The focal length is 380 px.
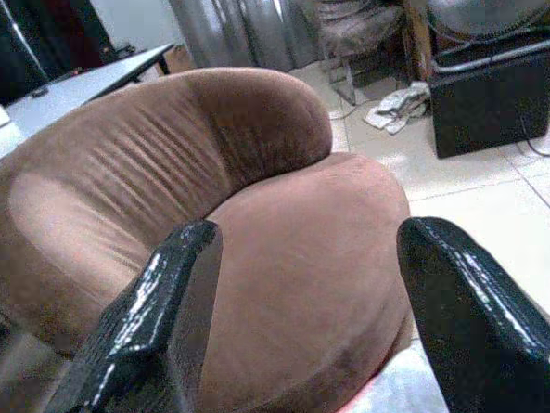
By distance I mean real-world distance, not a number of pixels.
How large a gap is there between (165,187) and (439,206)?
0.875 m

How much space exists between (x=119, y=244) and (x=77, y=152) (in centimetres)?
22.9

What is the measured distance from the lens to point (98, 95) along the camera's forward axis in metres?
1.109

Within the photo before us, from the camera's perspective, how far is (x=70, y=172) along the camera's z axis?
0.790m

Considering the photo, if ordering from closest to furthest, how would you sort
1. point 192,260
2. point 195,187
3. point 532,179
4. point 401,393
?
point 192,260 < point 401,393 < point 195,187 < point 532,179

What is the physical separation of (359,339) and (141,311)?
0.608 metres

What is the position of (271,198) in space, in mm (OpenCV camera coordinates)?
(-10, -20, 916)

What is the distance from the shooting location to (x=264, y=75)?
97.1 cm

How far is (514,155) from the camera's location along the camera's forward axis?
4.354 ft

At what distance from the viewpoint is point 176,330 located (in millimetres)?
64

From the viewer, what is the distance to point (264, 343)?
0.608 m

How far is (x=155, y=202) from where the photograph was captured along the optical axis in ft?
2.892

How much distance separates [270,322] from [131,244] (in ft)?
1.176

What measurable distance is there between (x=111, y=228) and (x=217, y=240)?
2.468ft

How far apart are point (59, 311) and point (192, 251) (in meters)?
0.570

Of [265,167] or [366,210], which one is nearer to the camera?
[366,210]

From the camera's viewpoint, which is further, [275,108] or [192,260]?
[275,108]

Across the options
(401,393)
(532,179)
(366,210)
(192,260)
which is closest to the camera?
(192,260)

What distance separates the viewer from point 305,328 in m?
0.609

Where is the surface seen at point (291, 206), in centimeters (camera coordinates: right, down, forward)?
(3.6, 0.0, 85.0)

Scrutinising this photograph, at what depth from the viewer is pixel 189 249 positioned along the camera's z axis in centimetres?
8.0

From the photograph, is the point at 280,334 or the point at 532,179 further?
the point at 532,179

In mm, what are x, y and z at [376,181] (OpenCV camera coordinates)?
(228, -57, 859)
